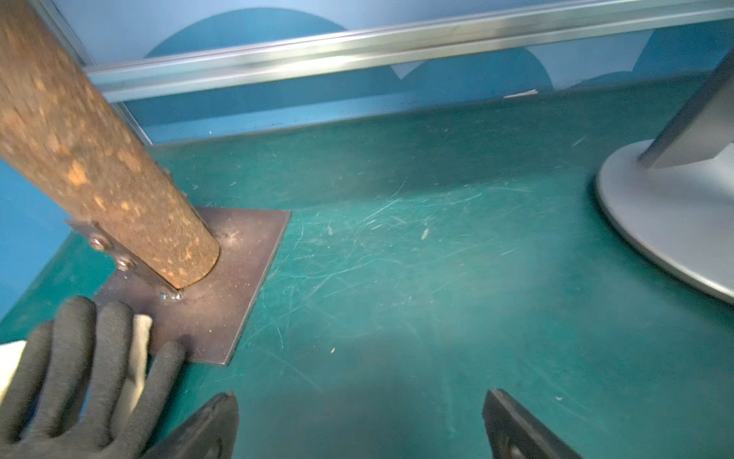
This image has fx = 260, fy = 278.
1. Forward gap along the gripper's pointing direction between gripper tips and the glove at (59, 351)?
Looks like 1.9 in.
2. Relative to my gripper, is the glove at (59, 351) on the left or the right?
Should be left.
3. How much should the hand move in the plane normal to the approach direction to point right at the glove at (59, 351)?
It's 7.1 in left and 1.2 in down.
